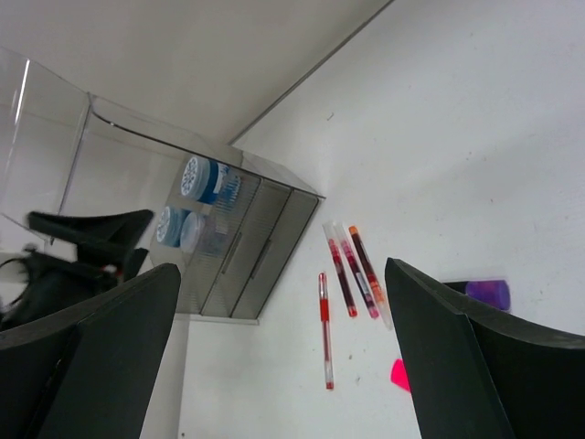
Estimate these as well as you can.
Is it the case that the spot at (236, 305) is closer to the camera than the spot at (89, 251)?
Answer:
no
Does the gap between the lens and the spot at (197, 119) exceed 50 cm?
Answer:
yes
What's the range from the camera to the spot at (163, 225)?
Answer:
roughly 57 cm
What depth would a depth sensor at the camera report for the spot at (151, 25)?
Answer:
roughly 60 cm
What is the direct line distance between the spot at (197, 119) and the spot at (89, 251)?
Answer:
roughly 56 cm
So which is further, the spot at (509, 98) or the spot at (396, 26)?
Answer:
the spot at (396, 26)
